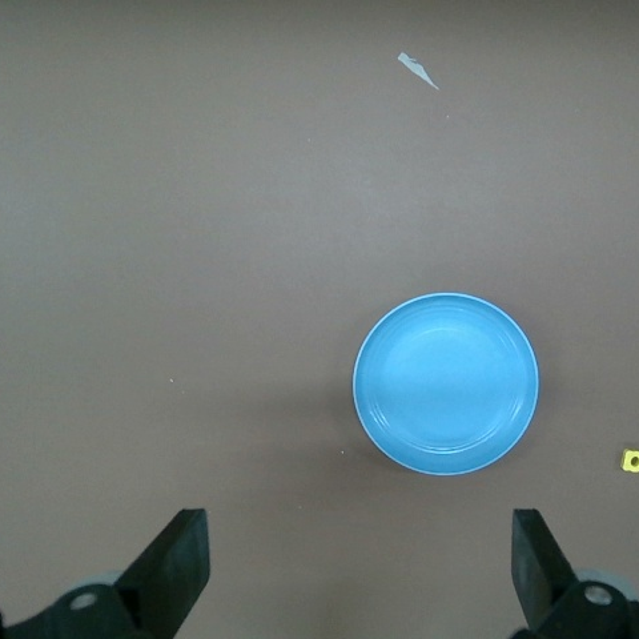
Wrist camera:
Q: How deep is the blue plate seen at (445, 382) relative to the fingertips, in the gripper's pointing direction? No need to be exact.
A: About 40 cm along the axis.
Q: gripper axis vs the blue plate seen at (445, 382): inside 3 cm? True or false?
A: False
